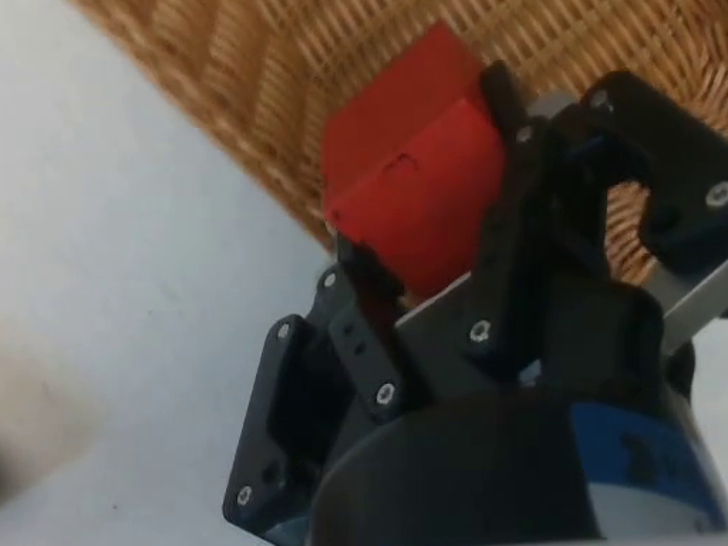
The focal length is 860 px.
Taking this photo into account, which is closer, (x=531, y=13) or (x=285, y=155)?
(x=285, y=155)

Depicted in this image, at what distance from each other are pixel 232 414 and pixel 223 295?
8.5 cm

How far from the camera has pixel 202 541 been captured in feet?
1.787

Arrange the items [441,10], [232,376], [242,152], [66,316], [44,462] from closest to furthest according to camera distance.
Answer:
[242,152] < [441,10] < [66,316] < [232,376] < [44,462]

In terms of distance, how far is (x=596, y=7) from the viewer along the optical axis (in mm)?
334

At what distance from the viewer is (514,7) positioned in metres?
0.332

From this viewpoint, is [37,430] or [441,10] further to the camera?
[37,430]

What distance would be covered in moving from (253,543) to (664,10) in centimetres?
39.1

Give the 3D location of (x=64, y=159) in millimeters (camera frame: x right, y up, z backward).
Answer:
(-131, 49, -376)

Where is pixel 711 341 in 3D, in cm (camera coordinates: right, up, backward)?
(18.1, -3.6, -45.9)

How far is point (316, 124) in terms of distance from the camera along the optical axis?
1.101ft

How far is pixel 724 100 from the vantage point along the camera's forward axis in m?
0.354

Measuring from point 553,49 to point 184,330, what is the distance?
0.224 meters

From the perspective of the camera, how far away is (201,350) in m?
0.447

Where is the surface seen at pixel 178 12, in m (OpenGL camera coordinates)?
(-0.062, 0.088, -0.291)

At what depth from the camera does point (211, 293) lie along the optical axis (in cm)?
42.5

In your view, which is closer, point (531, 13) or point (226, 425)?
point (531, 13)

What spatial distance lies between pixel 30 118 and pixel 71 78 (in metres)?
0.027

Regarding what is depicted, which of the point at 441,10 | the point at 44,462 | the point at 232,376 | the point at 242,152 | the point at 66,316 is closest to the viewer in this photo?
the point at 242,152

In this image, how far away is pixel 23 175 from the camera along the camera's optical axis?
14.94 inches

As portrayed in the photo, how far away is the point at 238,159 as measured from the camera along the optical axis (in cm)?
30.4

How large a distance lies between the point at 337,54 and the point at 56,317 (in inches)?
7.86

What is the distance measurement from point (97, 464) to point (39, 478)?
37 millimetres
